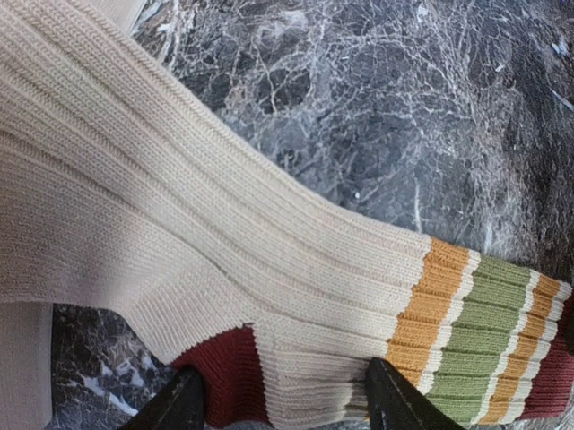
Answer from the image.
the point at (x=93, y=292) camera range: 9 centimetres
the point at (x=511, y=399) camera range: 9 centimetres
the point at (x=173, y=14) camera range: 9 centimetres
the point at (x=525, y=108) camera range: 10 centimetres
the point at (x=494, y=254) camera range: 10 centimetres
